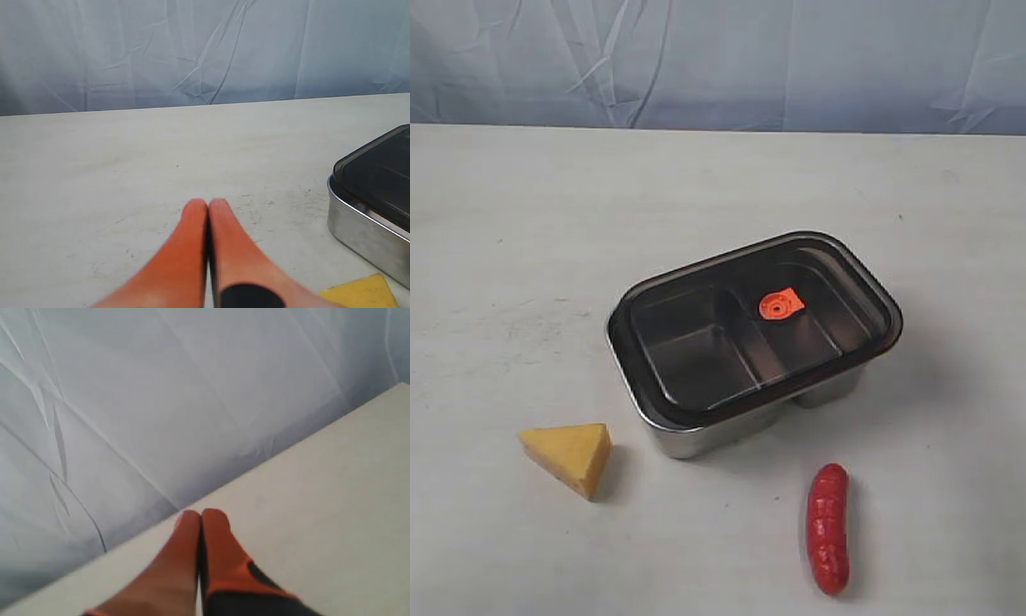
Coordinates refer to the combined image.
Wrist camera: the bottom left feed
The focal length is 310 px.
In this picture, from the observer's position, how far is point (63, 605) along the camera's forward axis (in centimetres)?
68.4

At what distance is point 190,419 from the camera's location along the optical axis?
62.7 cm

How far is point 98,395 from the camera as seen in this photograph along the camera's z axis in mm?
568

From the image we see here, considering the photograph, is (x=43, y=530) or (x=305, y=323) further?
(x=43, y=530)

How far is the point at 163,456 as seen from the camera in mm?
662

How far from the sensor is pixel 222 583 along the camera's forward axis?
0.070 m

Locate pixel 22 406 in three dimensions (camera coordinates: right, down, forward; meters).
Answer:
(-0.316, -0.072, 0.556)

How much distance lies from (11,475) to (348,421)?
2.169 feet

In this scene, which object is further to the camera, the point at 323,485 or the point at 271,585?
the point at 323,485

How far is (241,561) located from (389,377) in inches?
28.09

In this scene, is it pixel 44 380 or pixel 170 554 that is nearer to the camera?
pixel 170 554

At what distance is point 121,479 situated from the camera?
0.677 meters

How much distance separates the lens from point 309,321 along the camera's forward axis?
570mm

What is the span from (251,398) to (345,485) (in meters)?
0.238

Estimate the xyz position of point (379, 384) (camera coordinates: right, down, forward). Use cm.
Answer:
(36.8, -13.3, 66.5)

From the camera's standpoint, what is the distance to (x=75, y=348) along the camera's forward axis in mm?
520

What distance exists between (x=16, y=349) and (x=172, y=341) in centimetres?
24.8

